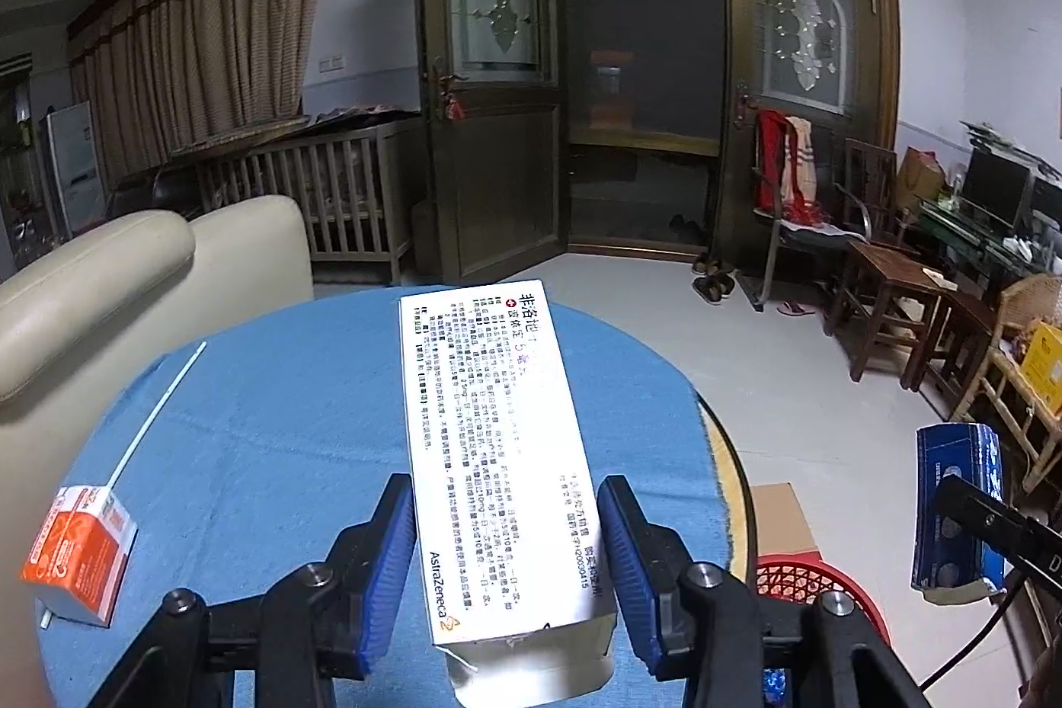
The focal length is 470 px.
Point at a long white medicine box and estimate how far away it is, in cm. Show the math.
Location: (497, 446)
Edges: (416, 508), (591, 483)
Span in the image = √((591 - 416)² + (508 - 483)²) = 177 px
Actual span ≈ 4.3 cm
Depth = focal length × actual span / span in the image = 470 × 4.3 / 177 = 11.4 cm
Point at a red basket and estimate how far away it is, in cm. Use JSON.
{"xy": [802, 576], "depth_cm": 37.7}
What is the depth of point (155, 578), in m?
0.32
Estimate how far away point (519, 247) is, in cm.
232.5
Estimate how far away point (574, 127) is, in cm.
230.5
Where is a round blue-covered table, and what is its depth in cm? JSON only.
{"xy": [261, 454], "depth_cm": 47.6}
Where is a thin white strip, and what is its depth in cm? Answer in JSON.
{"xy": [156, 409], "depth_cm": 53.8}
